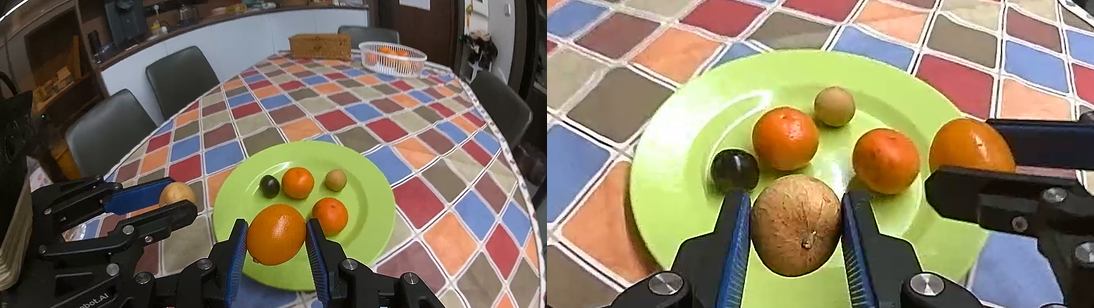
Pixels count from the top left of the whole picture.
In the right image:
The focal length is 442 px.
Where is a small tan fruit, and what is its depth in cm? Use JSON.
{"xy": [835, 107], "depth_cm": 28.9}
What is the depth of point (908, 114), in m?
0.299
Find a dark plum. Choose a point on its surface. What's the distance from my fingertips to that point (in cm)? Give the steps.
Where the fingertips would meet: at (795, 204), depth ≈ 13.1 cm
Dark plum: at (734, 171), depth ≈ 24.2 cm
Forward = object depth - fingertip depth = 24.2 - 13.1 = 11.1 cm
Right of the fingertips ≈ -3.4 cm
Down from the fingertips ≈ 1.1 cm
Total distance = √(forward² + right² + down²) = √(11.1² + (-3.4)² + 1.1²) = 11.7 cm
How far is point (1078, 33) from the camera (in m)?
0.433
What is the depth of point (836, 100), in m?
0.290
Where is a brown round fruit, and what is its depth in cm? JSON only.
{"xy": [795, 225], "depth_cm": 10.6}
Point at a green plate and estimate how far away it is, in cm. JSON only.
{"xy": [686, 169], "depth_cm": 25.6}
